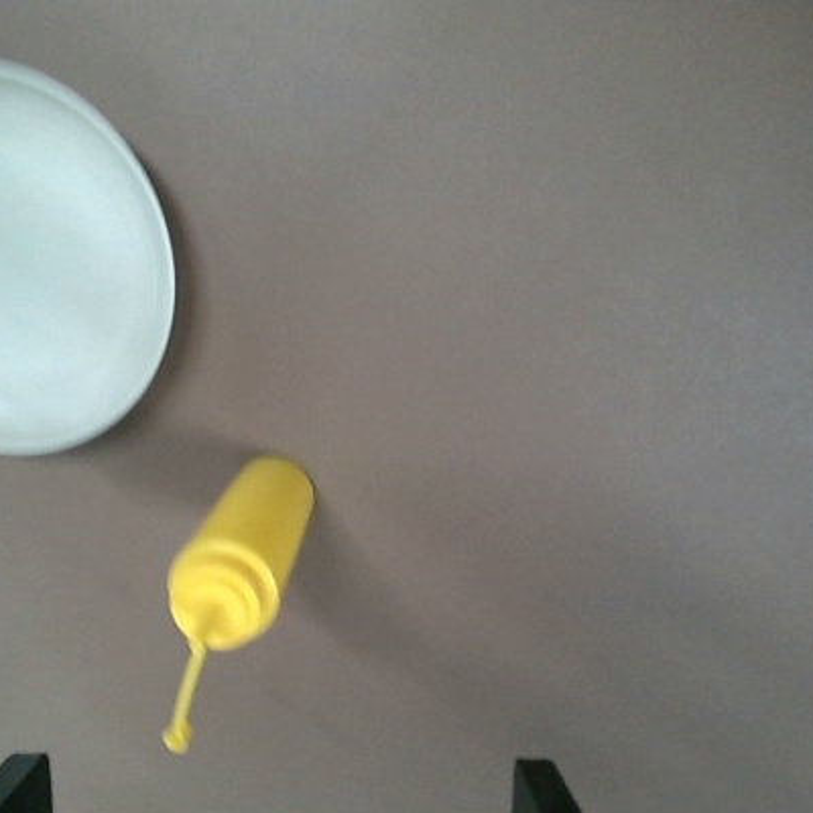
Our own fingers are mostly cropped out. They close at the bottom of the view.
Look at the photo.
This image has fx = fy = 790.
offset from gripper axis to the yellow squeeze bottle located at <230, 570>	Left 0.03 m, then up 0.01 m.
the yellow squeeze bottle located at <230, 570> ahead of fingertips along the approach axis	0.17 m.
